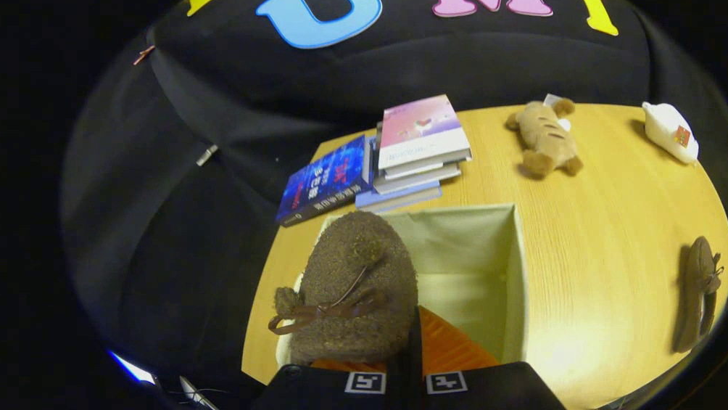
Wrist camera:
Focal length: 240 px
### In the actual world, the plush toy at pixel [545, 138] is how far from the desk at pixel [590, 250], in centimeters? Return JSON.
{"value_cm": 23.8}

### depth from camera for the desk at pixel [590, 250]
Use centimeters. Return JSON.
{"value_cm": 22.1}

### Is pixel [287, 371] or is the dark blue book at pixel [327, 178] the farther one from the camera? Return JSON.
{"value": "dark blue book at pixel [327, 178]"}

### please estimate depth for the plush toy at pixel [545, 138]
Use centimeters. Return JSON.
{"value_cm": 31.6}

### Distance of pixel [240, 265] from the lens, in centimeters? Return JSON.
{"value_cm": 78.8}

